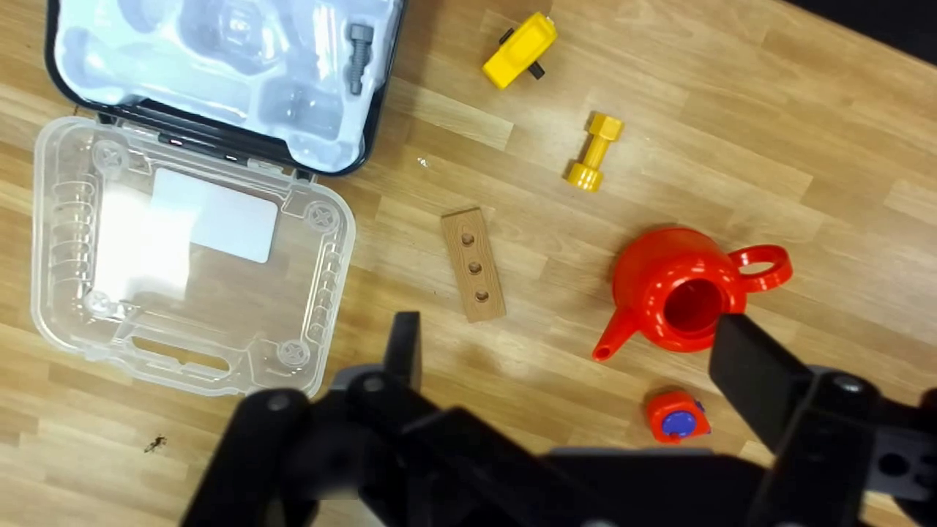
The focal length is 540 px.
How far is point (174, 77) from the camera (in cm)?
45.5
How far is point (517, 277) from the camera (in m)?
0.54
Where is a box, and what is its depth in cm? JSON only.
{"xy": [219, 140], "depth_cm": 46.9}
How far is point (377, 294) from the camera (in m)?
0.56
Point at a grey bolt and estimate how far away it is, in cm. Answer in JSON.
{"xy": [358, 58], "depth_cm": 44.1}
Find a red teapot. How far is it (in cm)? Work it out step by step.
Pixel: (670, 271)
Edge pixels: (684, 227), (696, 351)
Apparent size = sqrt((696 - 684)**2 + (351 - 227)**2) = 125 px
True size ~ 11.4 cm
Depth = focal length * true size / apparent size = 540 * 11.4 / 125 = 49.2 cm
